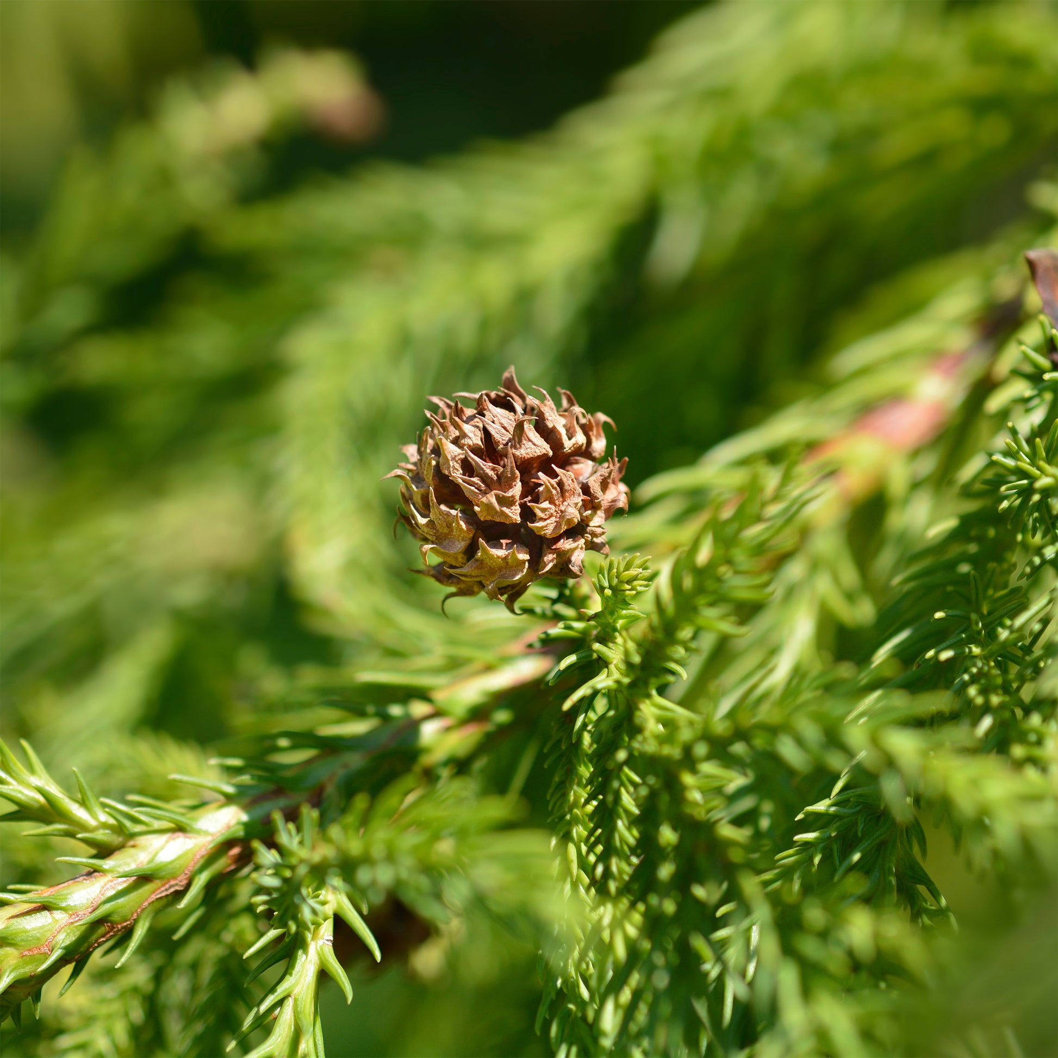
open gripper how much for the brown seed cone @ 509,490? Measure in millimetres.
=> 18 millimetres.
